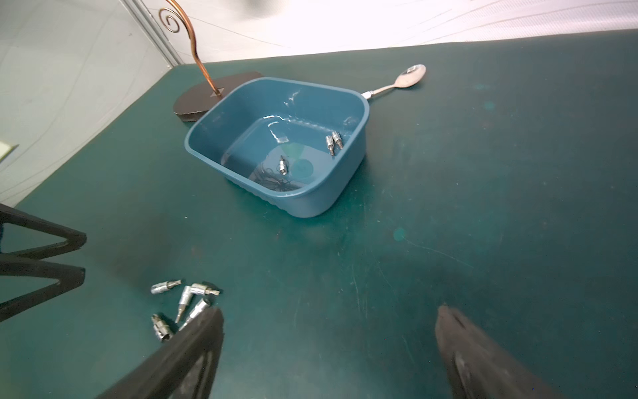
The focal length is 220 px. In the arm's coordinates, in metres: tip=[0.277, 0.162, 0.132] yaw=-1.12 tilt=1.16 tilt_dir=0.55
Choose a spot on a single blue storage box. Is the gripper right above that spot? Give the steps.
Single blue storage box: at (311, 203)
Going straight down, the gripper lands at: (355, 358)
Error right in the picture ~ -0.032 m
Error up in the picture ~ 0.125 m
Picture right, in the arm's axes = (cos(yaw), sin(yaw)) = (cos(-1.12), sin(-1.12)) = (0.436, -0.900)
Picture up, in the arm's axes = (-sin(yaw), cos(yaw)) = (0.900, 0.436)
Move = error right * picture right + error up * picture up = -0.032 * (0.436, -0.900) + 0.125 * (0.900, 0.436) = (0.099, 0.083) m
Goal = tip + move = (0.277, 0.162) + (0.099, 0.083) = (0.376, 0.245) m
Length of the move = sqrt(0.099**2 + 0.083**2) = 0.129 m
Lined up (within 0.02 m)? 0.129 >= 0.02, so no
